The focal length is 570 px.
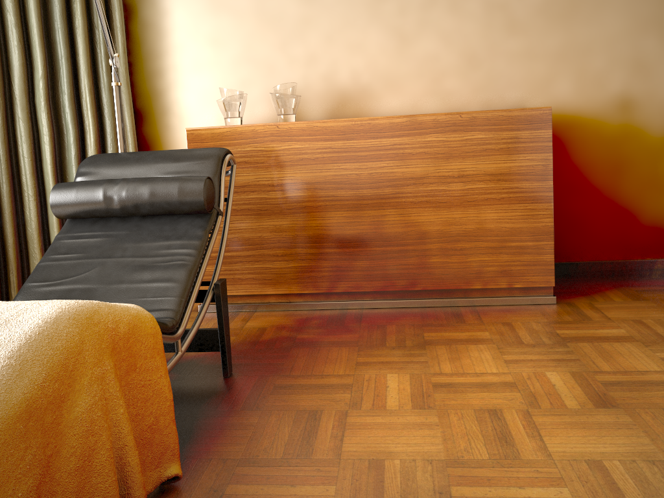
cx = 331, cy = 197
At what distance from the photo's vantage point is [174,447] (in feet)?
4.52

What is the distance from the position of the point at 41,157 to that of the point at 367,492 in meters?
2.24

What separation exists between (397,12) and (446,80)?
43cm

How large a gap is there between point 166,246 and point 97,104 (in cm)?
134

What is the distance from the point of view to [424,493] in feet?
4.22

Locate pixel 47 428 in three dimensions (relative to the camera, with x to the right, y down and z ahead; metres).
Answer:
(-0.48, 0.39, 0.96)

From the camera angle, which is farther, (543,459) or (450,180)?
(450,180)

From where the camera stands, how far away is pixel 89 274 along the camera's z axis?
6.01 ft

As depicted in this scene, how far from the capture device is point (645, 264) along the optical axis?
2.98 m

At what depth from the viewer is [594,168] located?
2961 millimetres

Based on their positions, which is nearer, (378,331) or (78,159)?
(378,331)

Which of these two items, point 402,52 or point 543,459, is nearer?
point 543,459

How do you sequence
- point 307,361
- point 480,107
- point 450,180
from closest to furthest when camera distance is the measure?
1. point 307,361
2. point 450,180
3. point 480,107

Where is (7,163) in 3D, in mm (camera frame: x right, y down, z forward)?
(-1504, -159, 2654)

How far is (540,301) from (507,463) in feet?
4.48

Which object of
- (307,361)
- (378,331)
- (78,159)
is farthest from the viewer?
(78,159)

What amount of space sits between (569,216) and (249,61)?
6.16ft

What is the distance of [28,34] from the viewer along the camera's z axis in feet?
8.82

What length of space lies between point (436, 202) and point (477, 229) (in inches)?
8.8

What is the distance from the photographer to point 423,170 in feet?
8.57

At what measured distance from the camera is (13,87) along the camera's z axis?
2663 millimetres

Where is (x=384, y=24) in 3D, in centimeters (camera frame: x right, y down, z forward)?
(27, -90, 299)

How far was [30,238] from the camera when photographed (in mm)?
2745
